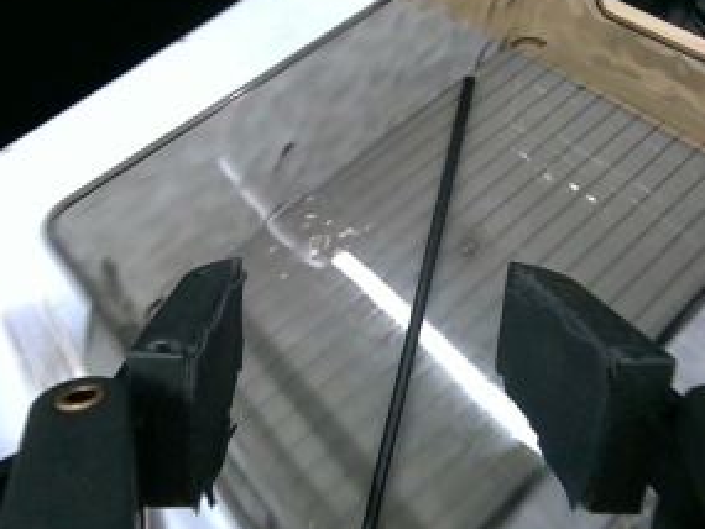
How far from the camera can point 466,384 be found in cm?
20.8

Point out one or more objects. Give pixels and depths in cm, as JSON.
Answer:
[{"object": "black chopstick", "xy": [424, 297], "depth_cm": 22.8}]

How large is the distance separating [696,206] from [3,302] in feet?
1.042

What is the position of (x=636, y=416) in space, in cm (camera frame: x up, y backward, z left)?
(-2.0, -7.2, -3.7)

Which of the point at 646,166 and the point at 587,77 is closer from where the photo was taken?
the point at 646,166

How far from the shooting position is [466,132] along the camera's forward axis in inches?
10.69

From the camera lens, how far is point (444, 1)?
0.244 meters

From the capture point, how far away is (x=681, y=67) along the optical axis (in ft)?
0.833

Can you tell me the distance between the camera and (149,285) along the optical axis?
0.745 ft

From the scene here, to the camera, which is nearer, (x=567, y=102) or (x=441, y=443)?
(x=441, y=443)

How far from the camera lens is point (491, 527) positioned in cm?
18.5

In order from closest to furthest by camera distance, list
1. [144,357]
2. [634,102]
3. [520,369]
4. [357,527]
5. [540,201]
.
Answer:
[144,357] < [520,369] < [357,527] < [540,201] < [634,102]

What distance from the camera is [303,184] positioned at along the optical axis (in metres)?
0.255

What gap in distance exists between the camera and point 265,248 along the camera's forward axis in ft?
0.814

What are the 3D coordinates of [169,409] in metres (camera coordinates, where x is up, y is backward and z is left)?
(-0.019, -0.068, 0.024)

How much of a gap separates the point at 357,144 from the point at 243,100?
77 mm

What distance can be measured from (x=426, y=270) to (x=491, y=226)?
0.037 m

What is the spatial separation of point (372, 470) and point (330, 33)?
0.167m
